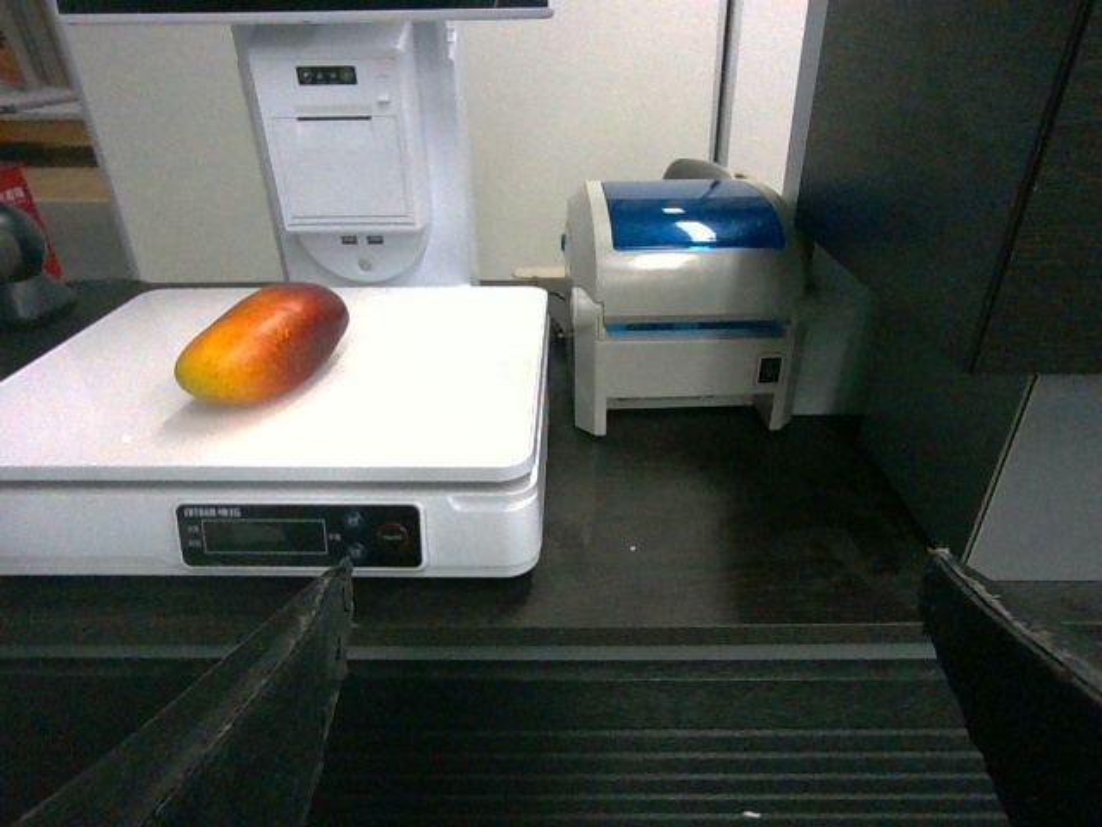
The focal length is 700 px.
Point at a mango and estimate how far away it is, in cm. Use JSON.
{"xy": [259, 343], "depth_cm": 39.4}
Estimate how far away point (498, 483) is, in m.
0.371
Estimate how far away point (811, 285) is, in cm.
50.7
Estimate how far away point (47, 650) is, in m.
0.382
